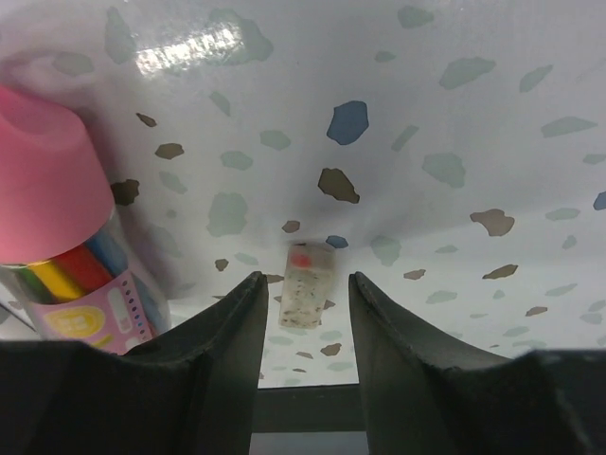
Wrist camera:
1. how far away is the beige eraser at pixel [305, 286] from the camera in this shot
Measure in inches.
6.4 inches
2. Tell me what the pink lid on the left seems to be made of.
Plastic
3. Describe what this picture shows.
Two dark gripper fingers are positioned around a small pale block on a white terrazzo-patterned surface, with a pink-lidded clear container of colorful items on the left.
4. From the camera, how far is the surface at [30, 211] (inches)?
3.8 inches
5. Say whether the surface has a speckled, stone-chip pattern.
Yes, it does.
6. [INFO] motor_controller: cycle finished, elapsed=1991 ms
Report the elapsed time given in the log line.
1991 ms
